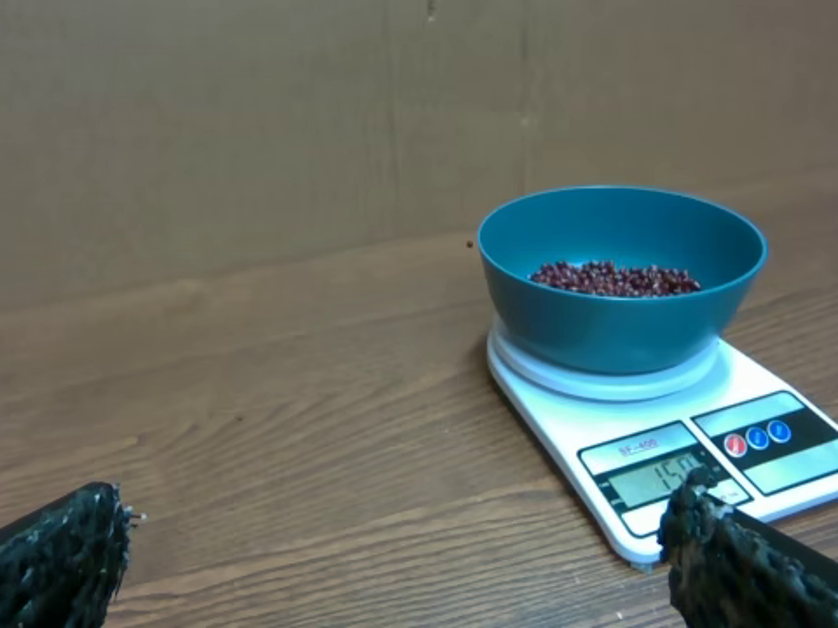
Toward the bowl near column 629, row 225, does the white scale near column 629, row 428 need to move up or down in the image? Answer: up
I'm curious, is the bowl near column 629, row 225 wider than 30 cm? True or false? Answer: false
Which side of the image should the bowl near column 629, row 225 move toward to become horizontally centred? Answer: left
